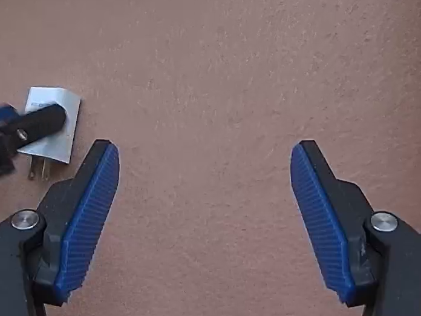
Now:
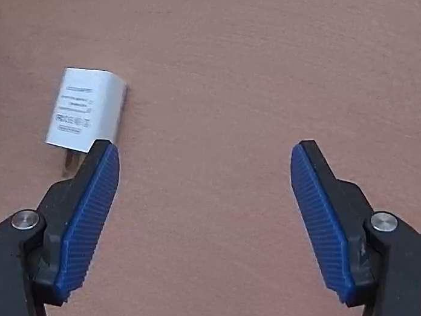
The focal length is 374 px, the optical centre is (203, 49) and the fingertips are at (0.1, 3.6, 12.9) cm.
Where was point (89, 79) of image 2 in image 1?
[48, 95]
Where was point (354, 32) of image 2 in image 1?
[275, 41]
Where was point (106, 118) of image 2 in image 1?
[65, 131]
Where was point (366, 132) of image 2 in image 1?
[284, 131]
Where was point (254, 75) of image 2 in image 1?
[189, 87]
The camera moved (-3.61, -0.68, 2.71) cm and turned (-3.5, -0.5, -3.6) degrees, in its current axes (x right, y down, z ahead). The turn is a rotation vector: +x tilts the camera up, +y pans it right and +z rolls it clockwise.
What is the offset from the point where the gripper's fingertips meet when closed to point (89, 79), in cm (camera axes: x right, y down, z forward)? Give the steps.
Same point in image 1: (48, 95)
Lens distortion: too large to triangulate
Depth by eye ≈ 20.0 cm
Right of the camera ≈ -6.3 cm
Down from the camera ≈ 1.6 cm
Offset = (right, down, depth) - fingertips = (-6.3, 1.6, 20.0) - (0.1, 3.6, 12.9) = (-6.4, -2.0, 7.1) cm
Between the fingers? no
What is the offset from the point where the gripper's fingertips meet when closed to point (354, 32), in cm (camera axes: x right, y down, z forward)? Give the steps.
Same point in image 1: (275, 41)
Lens distortion: too large to triangulate
Depth by eye ≈ 18.1 cm
Right of the camera ≈ 7.8 cm
Down from the camera ≈ -0.9 cm
Offset = (right, down, depth) - fingertips = (7.8, -0.9, 18.1) - (0.1, 3.6, 12.9) = (7.7, -4.5, 5.2) cm
Between the fingers? no
